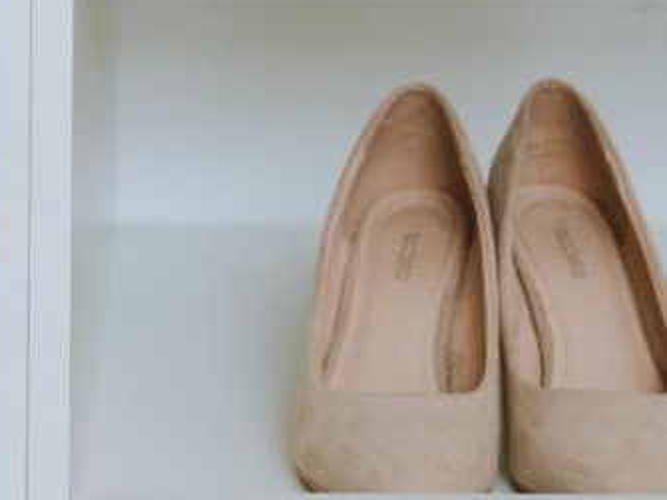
what is distance of the shoe insole at 399,295 to the camera
924mm
Along the viewing direction, how far away is the spot at 367,152?
953mm
At what distance from the camera does the spot at 556,289 appear?
921mm
What depth does the camera see the beige suede pump at 405,313 at?
912mm
The spot at 233,166 to the beige suede pump at 405,313, how far?
232mm
What depth does the camera see the spot at 233,166 at?
1128mm
Depth reading at the spot at 130,194?
1122mm
Can you measure the spot at 130,194 to the shoe insole at 399,295?
234mm
